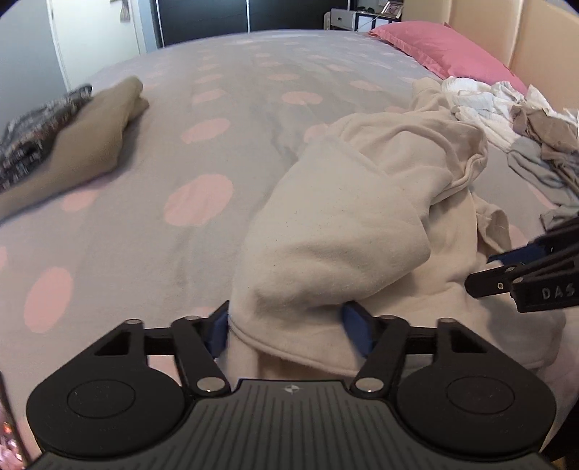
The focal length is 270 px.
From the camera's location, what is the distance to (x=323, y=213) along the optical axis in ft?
0.472

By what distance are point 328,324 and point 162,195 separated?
219 mm

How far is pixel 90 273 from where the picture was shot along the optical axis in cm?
19.8

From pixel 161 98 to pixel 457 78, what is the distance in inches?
28.07

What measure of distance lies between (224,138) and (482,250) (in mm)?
323

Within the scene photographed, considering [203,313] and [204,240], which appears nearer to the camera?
[203,313]

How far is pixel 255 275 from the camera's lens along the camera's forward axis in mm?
127

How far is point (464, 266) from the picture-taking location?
0.175m

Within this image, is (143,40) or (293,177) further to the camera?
(143,40)

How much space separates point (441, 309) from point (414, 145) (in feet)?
0.407

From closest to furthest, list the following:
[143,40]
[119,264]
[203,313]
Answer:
[203,313] < [119,264] < [143,40]

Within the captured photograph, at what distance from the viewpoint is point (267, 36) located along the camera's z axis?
1001 millimetres

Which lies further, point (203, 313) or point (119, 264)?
point (119, 264)

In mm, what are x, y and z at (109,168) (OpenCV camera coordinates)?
(-225, -92, 270)

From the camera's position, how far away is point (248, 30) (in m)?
1.788

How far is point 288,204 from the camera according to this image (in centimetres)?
15.8

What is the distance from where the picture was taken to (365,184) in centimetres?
15.5

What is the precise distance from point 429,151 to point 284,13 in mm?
2451

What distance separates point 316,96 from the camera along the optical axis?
1.433 feet

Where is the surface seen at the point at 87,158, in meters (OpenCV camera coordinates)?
(-0.248, -0.102, 0.249)

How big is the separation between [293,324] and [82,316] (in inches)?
7.29

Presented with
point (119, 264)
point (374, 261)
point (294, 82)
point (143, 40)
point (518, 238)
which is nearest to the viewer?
point (374, 261)

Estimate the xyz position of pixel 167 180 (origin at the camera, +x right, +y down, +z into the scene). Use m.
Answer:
(-0.139, -0.069, 0.274)
